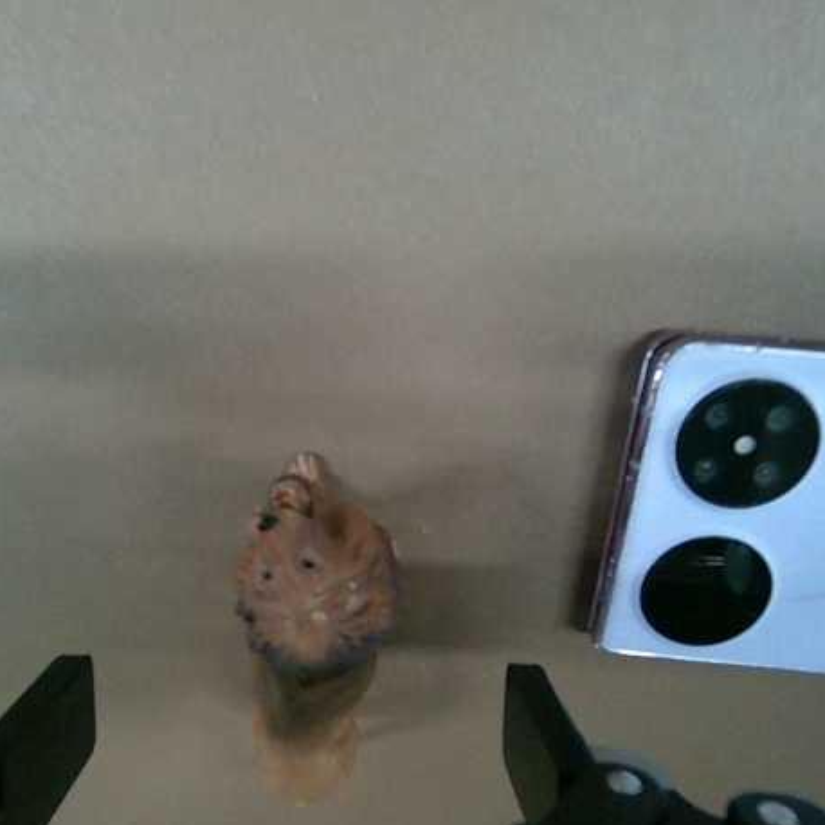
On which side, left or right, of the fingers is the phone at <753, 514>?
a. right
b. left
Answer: a
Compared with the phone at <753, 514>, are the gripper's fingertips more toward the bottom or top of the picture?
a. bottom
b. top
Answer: a
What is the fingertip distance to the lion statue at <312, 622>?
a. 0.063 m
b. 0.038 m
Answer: b
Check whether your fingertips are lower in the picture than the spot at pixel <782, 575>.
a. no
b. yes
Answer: b
